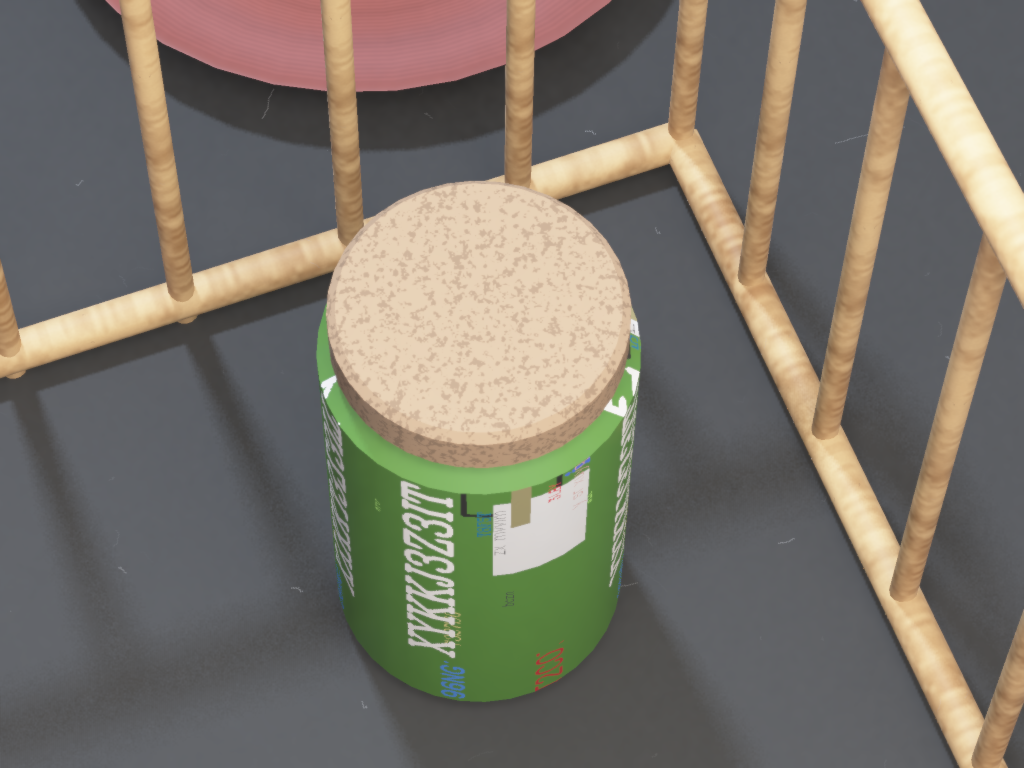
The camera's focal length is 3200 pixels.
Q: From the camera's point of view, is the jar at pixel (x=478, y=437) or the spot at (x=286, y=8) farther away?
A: spot at (x=286, y=8)
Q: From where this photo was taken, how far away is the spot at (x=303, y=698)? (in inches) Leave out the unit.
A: 32.4
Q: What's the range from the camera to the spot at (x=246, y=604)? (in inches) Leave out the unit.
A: 32.9
